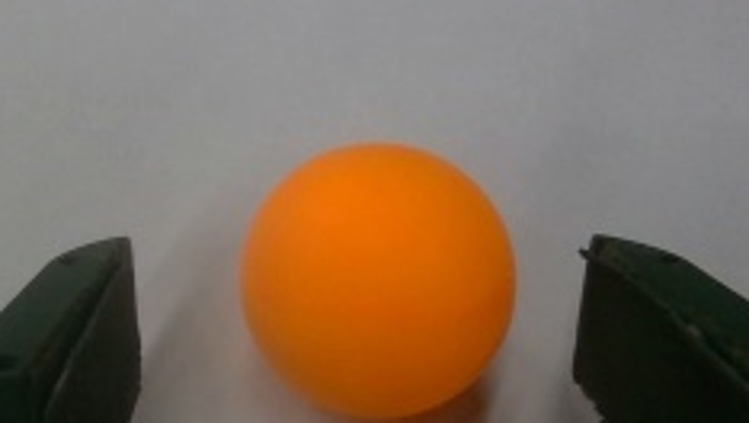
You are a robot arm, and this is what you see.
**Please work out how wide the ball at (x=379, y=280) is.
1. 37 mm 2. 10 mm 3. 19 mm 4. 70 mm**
1. 37 mm

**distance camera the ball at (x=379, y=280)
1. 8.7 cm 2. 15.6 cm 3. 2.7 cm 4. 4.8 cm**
1. 8.7 cm

